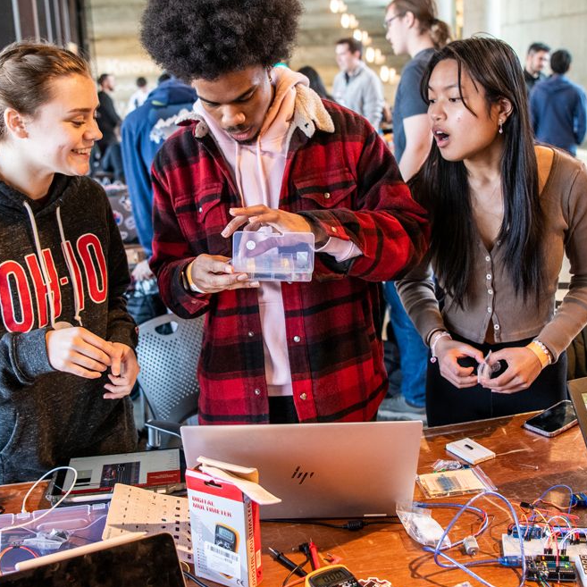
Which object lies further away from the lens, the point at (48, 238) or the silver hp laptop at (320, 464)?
the point at (48, 238)
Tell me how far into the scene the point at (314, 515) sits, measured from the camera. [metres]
~1.555 metres
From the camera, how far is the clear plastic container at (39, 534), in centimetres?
~149.2 centimetres
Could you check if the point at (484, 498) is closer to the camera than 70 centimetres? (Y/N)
N
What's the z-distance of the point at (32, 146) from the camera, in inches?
~66.5 inches
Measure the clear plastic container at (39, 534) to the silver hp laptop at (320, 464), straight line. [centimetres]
~41.0 centimetres
